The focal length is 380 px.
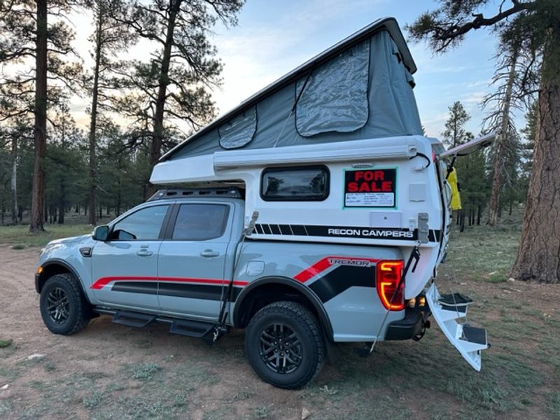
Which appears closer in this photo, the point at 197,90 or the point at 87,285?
the point at 87,285

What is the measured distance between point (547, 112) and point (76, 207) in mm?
66875

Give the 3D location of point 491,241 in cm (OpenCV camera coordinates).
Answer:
(958, 144, 1722)

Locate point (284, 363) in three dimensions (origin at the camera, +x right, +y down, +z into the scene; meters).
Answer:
(0.04, 1.44, 3.58)

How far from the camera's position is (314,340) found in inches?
134

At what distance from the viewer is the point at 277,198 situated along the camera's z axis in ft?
12.7

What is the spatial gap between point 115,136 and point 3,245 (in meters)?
7.33

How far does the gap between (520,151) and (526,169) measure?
6.84 metres

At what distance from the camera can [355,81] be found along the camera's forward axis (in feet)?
12.7

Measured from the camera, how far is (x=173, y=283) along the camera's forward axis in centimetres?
419

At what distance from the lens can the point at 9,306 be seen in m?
6.16

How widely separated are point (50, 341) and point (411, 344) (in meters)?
4.43

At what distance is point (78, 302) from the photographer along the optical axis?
482 cm

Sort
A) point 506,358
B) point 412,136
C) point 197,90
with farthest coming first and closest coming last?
point 197,90 → point 506,358 → point 412,136

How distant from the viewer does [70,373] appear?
385 cm

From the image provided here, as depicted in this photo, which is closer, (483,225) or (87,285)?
(87,285)

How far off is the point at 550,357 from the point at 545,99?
230 inches

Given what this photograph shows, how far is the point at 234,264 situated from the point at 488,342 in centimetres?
334

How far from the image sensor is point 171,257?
4.22 m

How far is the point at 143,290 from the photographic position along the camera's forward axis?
4.39 metres

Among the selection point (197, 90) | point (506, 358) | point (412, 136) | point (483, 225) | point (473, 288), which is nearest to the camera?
point (412, 136)

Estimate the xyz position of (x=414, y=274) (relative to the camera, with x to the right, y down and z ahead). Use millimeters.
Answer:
(1191, 566, 3365)

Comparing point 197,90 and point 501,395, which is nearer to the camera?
point 501,395
